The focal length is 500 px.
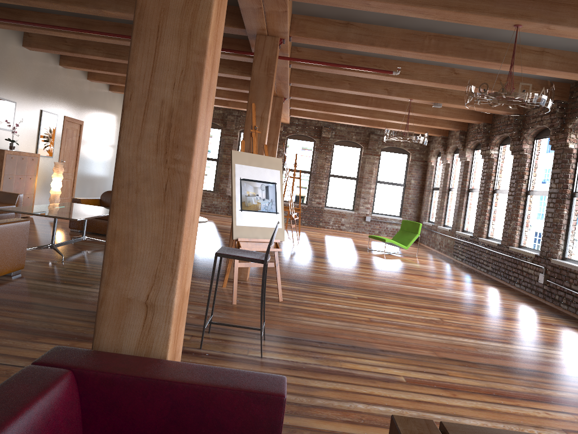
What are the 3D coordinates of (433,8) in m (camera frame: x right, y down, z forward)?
(1.38, -1.76, 4.77)

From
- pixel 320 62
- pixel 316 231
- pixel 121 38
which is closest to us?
pixel 320 62

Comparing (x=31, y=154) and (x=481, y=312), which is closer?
(x=481, y=312)

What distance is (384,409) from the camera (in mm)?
3068

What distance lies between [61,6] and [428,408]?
616cm

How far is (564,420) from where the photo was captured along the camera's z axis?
3276 mm

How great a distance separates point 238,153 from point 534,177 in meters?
6.08

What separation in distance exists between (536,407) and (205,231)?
836 centimetres

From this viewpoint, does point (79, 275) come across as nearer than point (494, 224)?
Yes

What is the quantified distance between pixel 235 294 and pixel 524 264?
5.66 meters

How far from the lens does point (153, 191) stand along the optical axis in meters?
1.87

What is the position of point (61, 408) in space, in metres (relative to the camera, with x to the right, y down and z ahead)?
(-0.69, 0.65, 1.52)

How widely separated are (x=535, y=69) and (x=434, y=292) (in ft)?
10.9

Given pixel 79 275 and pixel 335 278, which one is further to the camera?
pixel 335 278

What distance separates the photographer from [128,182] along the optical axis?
1.87m

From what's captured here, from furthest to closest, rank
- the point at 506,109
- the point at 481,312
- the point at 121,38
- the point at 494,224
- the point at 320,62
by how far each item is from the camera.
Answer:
the point at 494,224
the point at 121,38
the point at 320,62
the point at 481,312
the point at 506,109

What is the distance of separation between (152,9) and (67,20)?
6809 millimetres

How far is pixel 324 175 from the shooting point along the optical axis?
15.5 m

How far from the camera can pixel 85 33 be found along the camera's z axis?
23.2 ft

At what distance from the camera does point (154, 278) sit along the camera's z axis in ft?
6.17

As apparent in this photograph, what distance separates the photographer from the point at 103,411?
1.66m

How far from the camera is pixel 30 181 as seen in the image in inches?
367

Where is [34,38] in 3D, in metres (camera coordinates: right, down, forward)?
(-4.66, -2.84, 9.16)
